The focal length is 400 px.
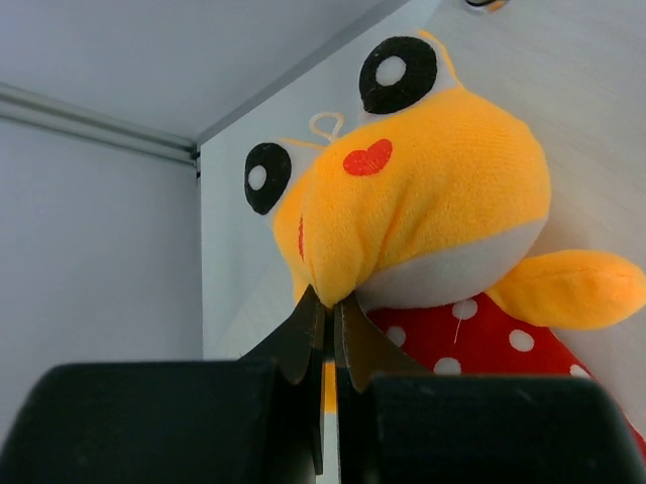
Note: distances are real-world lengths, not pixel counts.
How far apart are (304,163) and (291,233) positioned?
2.9 cm

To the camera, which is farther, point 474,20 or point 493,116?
point 474,20

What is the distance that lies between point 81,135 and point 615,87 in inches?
20.34

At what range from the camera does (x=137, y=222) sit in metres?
0.496

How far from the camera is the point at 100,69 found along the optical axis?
0.395 m

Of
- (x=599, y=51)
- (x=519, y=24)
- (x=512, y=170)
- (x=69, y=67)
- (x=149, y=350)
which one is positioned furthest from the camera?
(x=149, y=350)

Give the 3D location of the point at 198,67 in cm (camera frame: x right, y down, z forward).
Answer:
(-13.3, -18.0, 40.0)

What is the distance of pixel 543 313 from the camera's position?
11.6 centimetres

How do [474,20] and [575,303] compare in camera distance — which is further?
[474,20]

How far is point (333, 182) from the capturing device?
11.2cm

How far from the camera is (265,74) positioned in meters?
0.409

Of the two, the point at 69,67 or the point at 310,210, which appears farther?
the point at 69,67

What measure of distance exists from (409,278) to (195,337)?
0.448 m

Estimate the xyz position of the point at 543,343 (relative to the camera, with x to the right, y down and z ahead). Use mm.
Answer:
(64, 30, 116)

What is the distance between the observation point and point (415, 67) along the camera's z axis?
0.123 meters

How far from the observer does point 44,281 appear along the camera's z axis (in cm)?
41.5

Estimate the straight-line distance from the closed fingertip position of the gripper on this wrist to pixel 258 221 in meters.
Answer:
0.263

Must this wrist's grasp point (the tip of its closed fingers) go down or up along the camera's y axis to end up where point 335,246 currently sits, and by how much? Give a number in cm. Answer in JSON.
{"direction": "up", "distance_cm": 1.8}

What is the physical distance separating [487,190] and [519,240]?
1.8cm

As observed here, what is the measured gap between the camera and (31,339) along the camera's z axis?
397 mm

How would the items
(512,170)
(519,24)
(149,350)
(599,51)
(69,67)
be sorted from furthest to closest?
(149,350), (69,67), (519,24), (599,51), (512,170)

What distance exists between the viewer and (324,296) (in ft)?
0.380

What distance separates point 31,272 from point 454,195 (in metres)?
0.462

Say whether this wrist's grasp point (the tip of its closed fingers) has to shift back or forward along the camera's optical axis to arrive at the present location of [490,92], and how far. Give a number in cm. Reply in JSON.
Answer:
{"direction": "forward", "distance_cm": 3.0}

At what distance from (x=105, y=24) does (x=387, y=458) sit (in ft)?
1.388

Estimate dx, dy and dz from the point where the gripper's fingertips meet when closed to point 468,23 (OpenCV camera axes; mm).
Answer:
(67, -126, 41)

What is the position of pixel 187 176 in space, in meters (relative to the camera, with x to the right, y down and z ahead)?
(-0.199, -0.093, 0.554)
